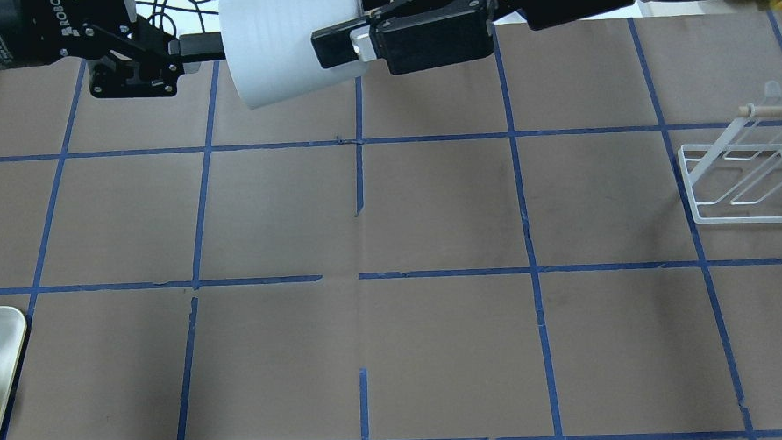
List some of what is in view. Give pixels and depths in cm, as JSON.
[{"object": "wooden rack dowel", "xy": [742, 110], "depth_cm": 76.0}, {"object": "white wire cup rack", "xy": [764, 174], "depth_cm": 89.8}]
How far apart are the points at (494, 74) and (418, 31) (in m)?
0.765
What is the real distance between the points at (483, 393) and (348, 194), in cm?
36.2
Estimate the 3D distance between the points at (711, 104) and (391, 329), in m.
0.636
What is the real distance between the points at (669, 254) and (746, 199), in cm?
15.2
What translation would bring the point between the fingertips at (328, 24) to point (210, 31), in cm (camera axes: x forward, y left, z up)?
-3.1, 6.9, -1.8
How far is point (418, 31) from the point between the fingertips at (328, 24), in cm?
9.4
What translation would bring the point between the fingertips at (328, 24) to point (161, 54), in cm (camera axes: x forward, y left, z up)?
1.2, 11.1, -1.5
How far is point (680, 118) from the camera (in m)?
0.960
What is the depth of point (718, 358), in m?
0.805
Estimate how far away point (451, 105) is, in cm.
99.7
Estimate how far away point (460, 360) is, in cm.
82.7
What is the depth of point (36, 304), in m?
0.897
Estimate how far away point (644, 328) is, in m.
0.831
